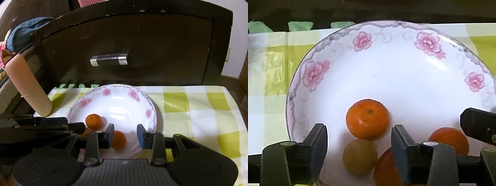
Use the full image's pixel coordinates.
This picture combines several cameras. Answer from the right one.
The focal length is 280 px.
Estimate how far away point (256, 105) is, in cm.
23.5
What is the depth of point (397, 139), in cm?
12.9
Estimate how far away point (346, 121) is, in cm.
21.2
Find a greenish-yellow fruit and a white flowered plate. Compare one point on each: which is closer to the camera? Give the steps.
Greenish-yellow fruit: at (359, 156), depth ≈ 18.9 cm
White flowered plate: at (302, 71), depth ≈ 22.2 cm
Compare the depths: 18.9 < 22.2
Closer: greenish-yellow fruit
